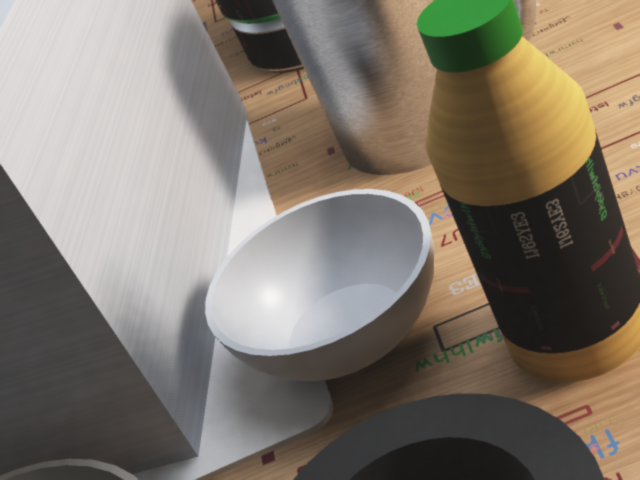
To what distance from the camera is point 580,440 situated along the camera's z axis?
35.9 cm

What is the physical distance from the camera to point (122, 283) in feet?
1.422

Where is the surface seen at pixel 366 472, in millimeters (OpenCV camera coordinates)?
(15, 77, 387)

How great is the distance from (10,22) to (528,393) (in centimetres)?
22.6

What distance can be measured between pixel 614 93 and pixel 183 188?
8.01 inches

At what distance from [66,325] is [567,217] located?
0.178 m

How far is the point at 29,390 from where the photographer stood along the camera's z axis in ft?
1.423

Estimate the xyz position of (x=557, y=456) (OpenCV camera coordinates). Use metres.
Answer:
(0.073, 0.067, 0.357)

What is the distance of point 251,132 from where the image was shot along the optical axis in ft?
2.118

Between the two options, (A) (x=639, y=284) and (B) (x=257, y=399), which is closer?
(A) (x=639, y=284)

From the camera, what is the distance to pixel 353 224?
1.612 feet

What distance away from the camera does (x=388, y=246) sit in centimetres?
48.4

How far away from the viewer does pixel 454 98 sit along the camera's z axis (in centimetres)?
35.9

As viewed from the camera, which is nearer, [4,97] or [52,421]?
[4,97]

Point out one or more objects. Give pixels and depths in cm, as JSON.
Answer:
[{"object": "bowl", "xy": [324, 285], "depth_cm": 49.5}]

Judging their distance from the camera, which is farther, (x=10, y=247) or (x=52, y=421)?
(x=52, y=421)

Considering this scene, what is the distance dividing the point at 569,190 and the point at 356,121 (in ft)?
0.633

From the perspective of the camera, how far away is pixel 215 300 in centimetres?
46.7
